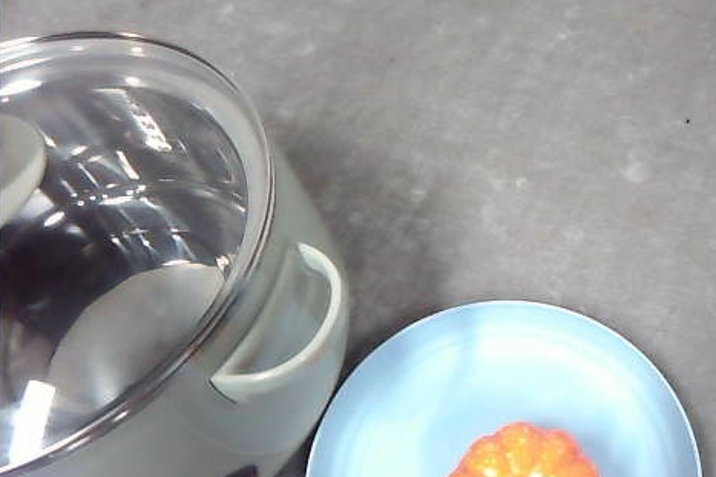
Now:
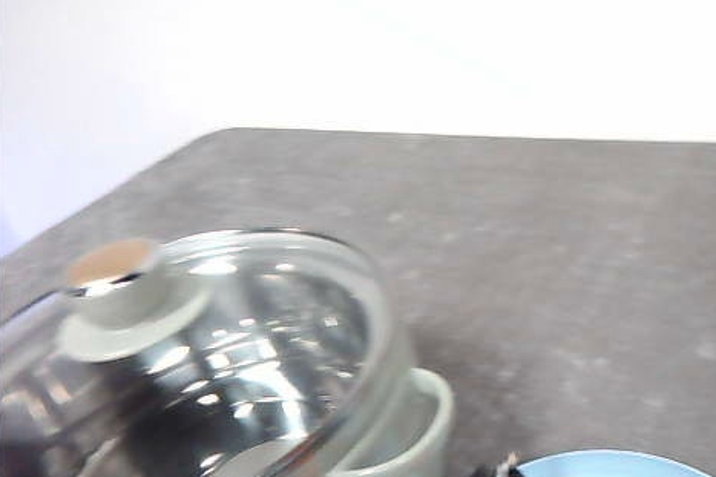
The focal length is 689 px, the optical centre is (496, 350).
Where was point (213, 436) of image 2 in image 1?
[93, 269]
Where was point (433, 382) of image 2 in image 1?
[323, 262]
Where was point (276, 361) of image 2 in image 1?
[145, 185]
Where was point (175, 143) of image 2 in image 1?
out of view
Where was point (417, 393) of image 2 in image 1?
[308, 269]
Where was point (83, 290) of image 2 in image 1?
out of view
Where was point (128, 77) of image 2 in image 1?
out of view
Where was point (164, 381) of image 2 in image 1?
[20, 218]
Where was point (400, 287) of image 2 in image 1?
[294, 66]
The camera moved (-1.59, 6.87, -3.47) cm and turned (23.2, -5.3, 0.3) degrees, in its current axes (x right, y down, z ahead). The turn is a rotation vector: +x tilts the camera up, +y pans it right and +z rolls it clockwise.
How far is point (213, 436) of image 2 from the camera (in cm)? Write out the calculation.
Match in image 1: (93, 269)
Lens distortion: small
With the camera's turn undone = (93, 269) rotated by (-23.2, 5.3, -0.3) degrees = (163, 553)
Disparity in y = 553 − 436 = 117 px
Pixels from centre = 553 − 350 = 203 px
Depth = (focal length × move down − pixels from centre × move ahead) / disparity = (689 × 6.87 − 203 × (-3.47)) / 117 = (4733.43 − (-704.41)) / 117 = 5437.84 / 117 = 46.5 cm
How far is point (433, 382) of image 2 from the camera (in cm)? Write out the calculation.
Match in image 1: (323, 262)
Lens distortion: small
With the camera's turn undone = (323, 262) rotated by (-23.2, 5.3, -0.3) degrees = (386, 547)
Disparity in y = 547 − 382 = 165 px
Pixels from centre = 547 − 350 = 197 px
Depth = (focal length × move down − pixels from centre × move ahead) / disparity = (689 × 6.87 − 197 × (-3.47)) / 165 = (4733.43 − (-683.59)) / 165 = 5417.02 / 165 = 32.8 cm
